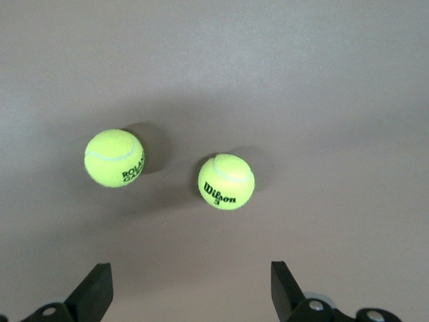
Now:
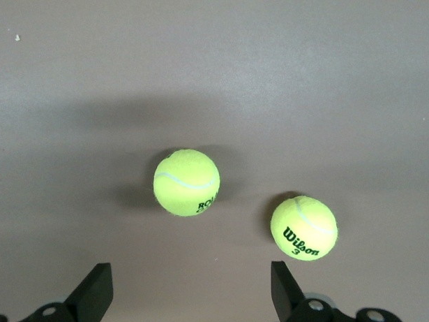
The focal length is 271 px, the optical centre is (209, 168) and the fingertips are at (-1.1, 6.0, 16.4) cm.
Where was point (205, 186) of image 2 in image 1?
[123, 157]
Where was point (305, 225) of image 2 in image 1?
[218, 177]
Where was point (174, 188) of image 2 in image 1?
[98, 162]
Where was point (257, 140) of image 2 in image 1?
[175, 113]
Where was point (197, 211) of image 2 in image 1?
[124, 180]
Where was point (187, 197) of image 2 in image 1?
[111, 169]
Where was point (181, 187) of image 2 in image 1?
[103, 161]
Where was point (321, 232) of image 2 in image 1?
[234, 181]
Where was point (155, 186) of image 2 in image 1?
[85, 164]
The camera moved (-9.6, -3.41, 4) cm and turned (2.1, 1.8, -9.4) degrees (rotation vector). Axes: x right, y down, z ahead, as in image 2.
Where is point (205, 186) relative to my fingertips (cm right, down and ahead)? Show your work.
In image 1: (123, 157)
Lens distortion: small
Without the rotation = (123, 157) rotated by (-2.1, -1.8, 9.4) degrees = (116, 152)
Parallax in x = 116 - 205 = -89 px
Pixels from centre = 116 - 209 = -93 px
Depth = (focal length * move right - pixels from centre * move ahead) / parallax = (271 * (-9.6) - (-93) * 4) / (-89) = (-2601.6 - (-372)) / (-89) = -2229.6 / (-89) = 25.1 cm
Right of the camera = (x - centre x) * depth / focal length = (205 - 209) * 25.1 / 271 = -0.4 cm
Down from the camera = (y - centre y) * depth / focal length = (186 - 168) * 25.1 / 271 = 1.7 cm
From the fingertips = (right, down, depth) - fingertips = (-0.4, 1.7, 25.1) - (-1.1, 6.0, 16.4) = (0.7, -4.3, 8.7) cm
Would the fingertips close on that exact spot? no
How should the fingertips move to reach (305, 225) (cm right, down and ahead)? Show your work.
In image 1: (218, 177)
Lens distortion: small
Without the rotation = (218, 177) rotated by (-2.1, -1.8, 9.4) degrees = (207, 188)
Parallax in x = 207 - 305 = -98 px
Pixels from centre = 207 - 209 = -2 px
Depth = (focal length * move right - pixels from centre * move ahead) / parallax = (271 * (-9.6) - (-2) * 4) / (-98) = (-2601.6 - (-8)) / (-98) = -2593.6 / (-98) = 26.5 cm
Right of the camera = (x - centre x) * depth / focal length = (305 - 209) * 26.5 / 271 = 9.4 cm
Down from the camera = (y - centre y) * depth / focal length = (225 - 168) * 26.5 / 271 = 5.6 cm
From the fingertips = (right, down, depth) - fingertips = (9.4, 5.6, 26.5) - (-1.1, 6.0, 16.4) = (10.5, -0.4, 10.1) cm
Would the fingertips close on that exact spot? no
